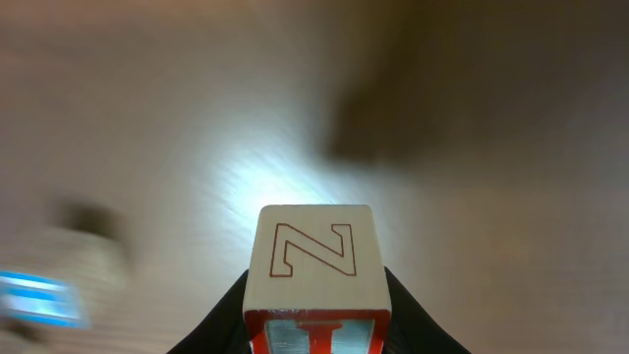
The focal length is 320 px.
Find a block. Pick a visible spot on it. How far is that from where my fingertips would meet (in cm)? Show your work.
Where the fingertips would meet: at (310, 292), depth ≈ 9.5 cm
Block: at (317, 301), depth ≈ 6.5 cm
Forward = object depth - fingertip depth = 6.5 - 9.5 = -3.0 cm
Right of the fingertips ≈ 0.2 cm
Down from the fingertips ≈ -0.9 cm
Total distance = √(forward² + right² + down²) = √((-3.0)² + 0.2² + (-0.9)²) = 3.1 cm
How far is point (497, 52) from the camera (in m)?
0.099
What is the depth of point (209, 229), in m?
0.148
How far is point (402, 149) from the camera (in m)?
0.117
